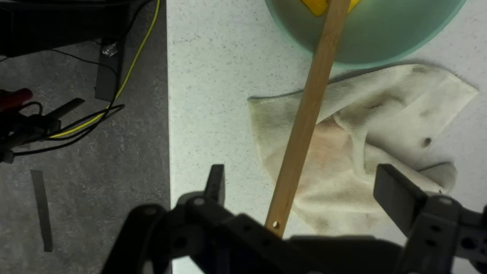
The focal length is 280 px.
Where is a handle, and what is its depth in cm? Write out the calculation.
Pixel: (304, 129)
Edge pixels: (296, 113), (316, 119)
Span in pixels = √((316 − 296)² + (119 − 113)²) = 21 px
Real span ≈ 1.5 cm
Depth = focal length × real span / span in pixels = 280 × 1.5 / 21 = 20.0 cm
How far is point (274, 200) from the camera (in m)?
0.19
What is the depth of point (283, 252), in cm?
7.9
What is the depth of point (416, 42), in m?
0.22
